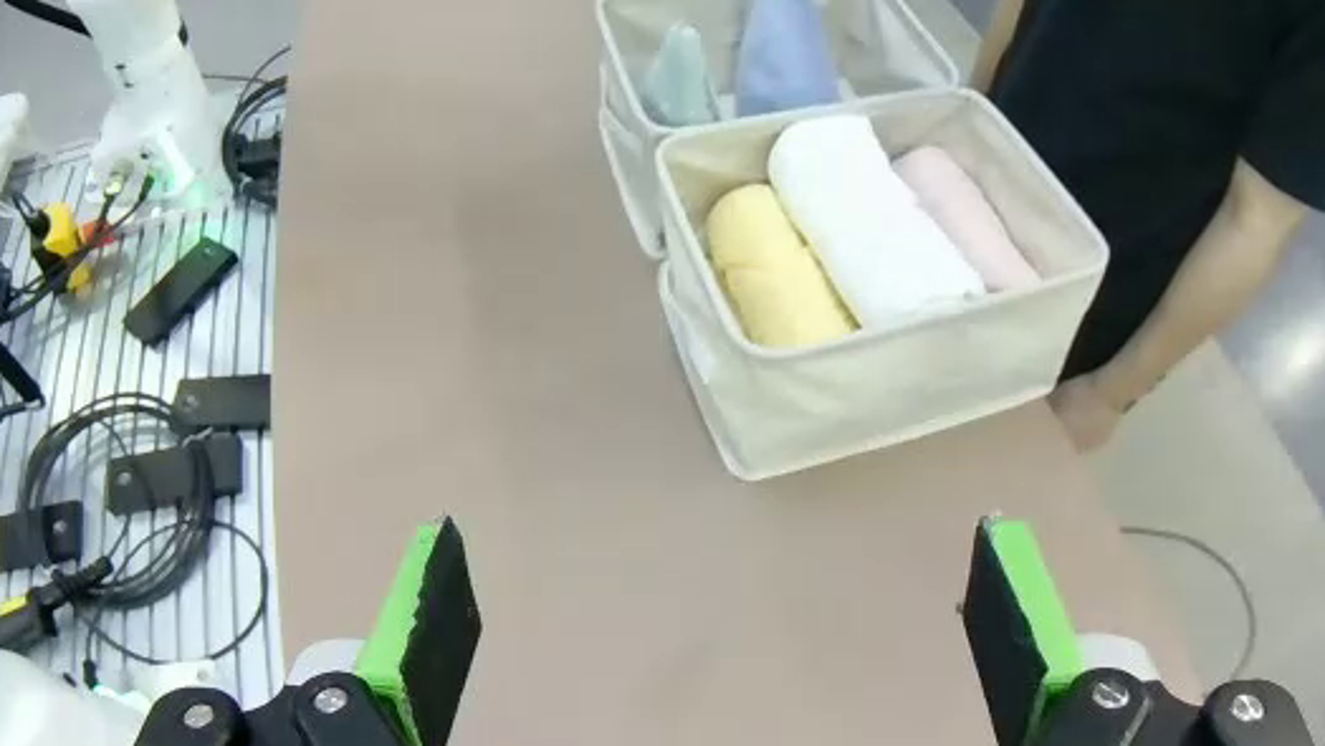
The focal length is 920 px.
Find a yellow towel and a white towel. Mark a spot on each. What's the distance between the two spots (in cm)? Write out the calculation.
Yellow towel: at (769, 274), depth ≈ 68.1 cm
White towel: at (888, 259), depth ≈ 61.7 cm
Offset across the image ≈ 7.8 cm
Depth offset = 68.1 - 61.7 = 6.4 cm
Straight-line distance = √(offset across the image² + depth offset²) = √(7.8² + 6.4²) = 10.1 cm
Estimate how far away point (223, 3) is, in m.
2.579
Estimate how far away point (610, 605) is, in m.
0.582
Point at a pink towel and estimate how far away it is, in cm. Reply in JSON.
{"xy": [995, 246], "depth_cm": 70.3}
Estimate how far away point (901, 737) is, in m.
0.524
